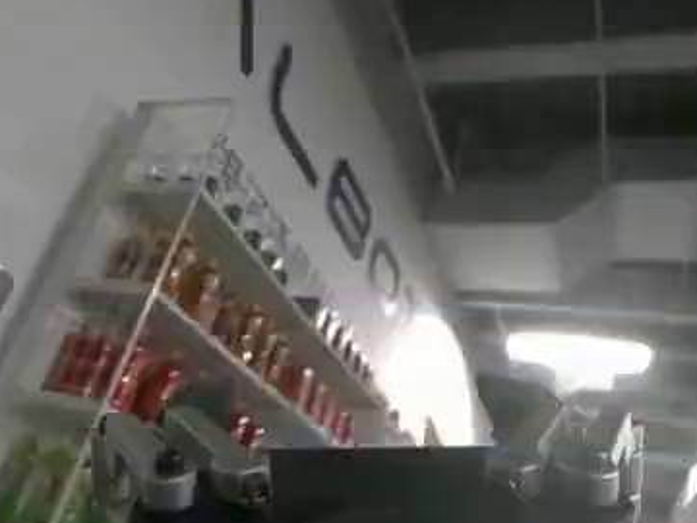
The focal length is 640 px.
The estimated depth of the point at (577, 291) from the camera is 5.85 metres.
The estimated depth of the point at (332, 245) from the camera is 3.55 metres.
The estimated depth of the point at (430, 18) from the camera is 4.19 metres.
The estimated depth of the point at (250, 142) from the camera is 2.71 metres.
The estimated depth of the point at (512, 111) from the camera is 5.05 metres.
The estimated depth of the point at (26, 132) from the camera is 1.66 metres.
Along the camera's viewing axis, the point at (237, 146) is 2.61 metres out.
